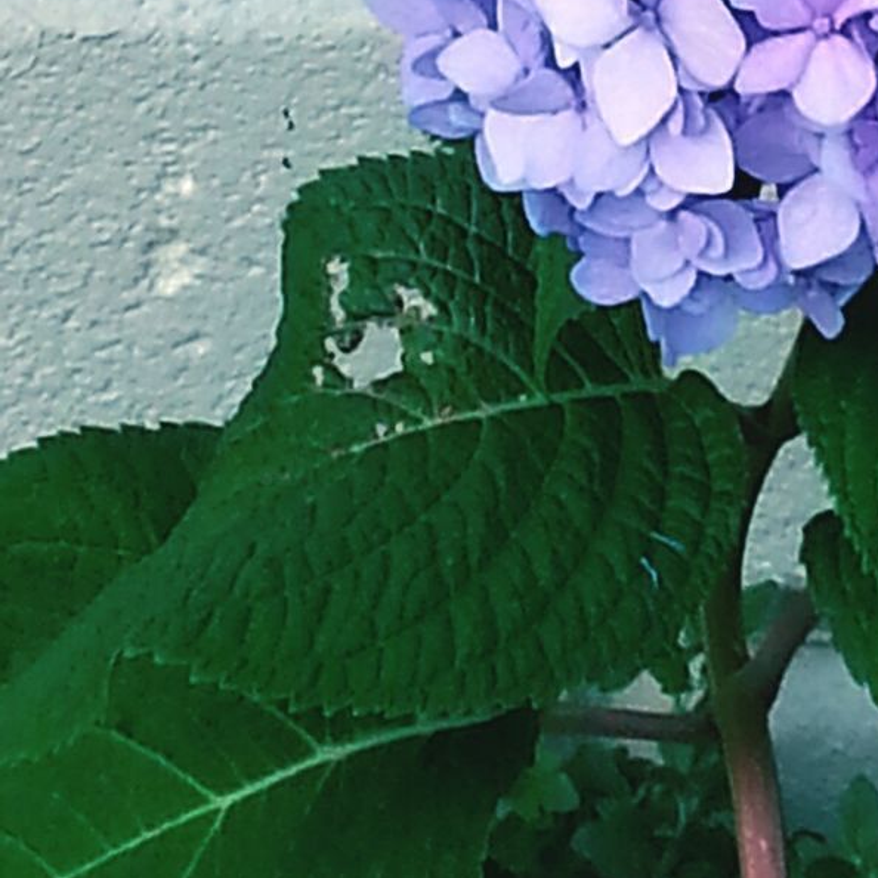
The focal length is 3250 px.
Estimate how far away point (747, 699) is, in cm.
64.3
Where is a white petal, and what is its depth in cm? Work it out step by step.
Pixel: (633, 86)
Edges: (625, 147), (642, 28)
Apparent span = sqrt((642 - 625)^2 + (147 - 28)^2) = 120 px
Real span ≈ 1.8 cm
Distance from the camera = focal length * real span / apparent span = 3250 * 1.8 / 120 = 48.8 cm
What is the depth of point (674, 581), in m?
0.563
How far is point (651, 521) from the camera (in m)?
0.572
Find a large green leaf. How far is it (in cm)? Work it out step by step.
Pixel: (447, 472)
Edges: (237, 682), (606, 312)
Apparent span = sqrt((606 - 237)^2 + (682 - 312)^2) = 523 px
Real span ≈ 9.1 cm
Distance from the camera = focal length * real span / apparent span = 3250 * 9.1 / 523 = 56.5 cm
